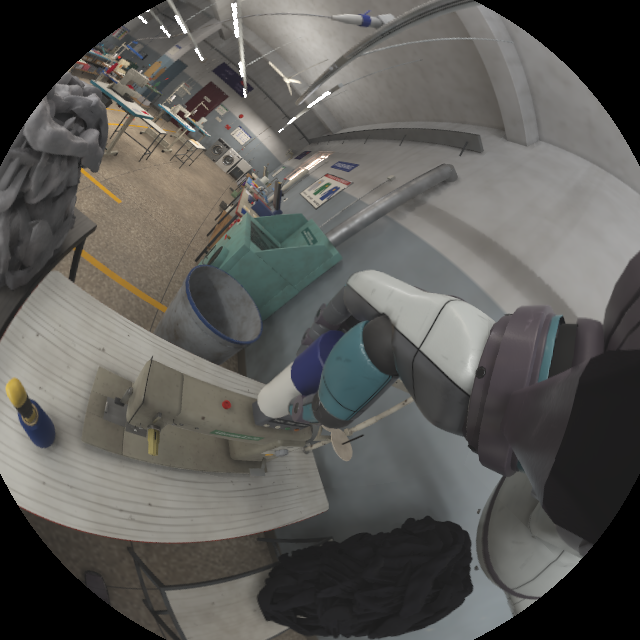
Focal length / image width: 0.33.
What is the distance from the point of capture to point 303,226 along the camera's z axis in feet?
6.907

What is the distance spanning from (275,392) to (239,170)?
362.10 inches

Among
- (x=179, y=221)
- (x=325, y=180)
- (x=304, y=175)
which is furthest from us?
(x=304, y=175)

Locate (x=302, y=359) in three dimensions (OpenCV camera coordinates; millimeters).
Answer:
(-15, 33, 178)

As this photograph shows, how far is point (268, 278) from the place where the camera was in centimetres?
153.0

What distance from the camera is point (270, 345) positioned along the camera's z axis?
1.693 metres

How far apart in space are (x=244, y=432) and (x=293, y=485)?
0.435m

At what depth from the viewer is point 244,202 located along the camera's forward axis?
7.783 feet

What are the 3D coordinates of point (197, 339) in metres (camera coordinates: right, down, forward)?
(-0.494, 0.079, 0.764)

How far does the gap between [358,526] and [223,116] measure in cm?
1046.6

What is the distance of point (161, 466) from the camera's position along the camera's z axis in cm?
30.5

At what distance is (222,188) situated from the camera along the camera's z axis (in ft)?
15.649

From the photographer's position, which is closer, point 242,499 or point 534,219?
point 242,499

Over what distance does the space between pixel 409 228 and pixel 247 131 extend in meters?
8.619

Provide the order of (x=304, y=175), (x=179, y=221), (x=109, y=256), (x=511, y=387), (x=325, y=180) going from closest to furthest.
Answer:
(x=511, y=387), (x=109, y=256), (x=179, y=221), (x=325, y=180), (x=304, y=175)

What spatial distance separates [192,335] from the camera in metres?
0.755

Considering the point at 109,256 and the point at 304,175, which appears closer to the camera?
the point at 109,256

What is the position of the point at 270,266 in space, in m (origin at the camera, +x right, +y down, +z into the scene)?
(-0.355, -0.384, 1.475)

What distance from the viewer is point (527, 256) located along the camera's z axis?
78.0cm

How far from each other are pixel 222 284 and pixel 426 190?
6.008 feet

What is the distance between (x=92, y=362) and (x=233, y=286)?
87.2cm

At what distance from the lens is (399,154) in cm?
213.1

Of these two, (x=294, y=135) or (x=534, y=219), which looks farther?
(x=294, y=135)
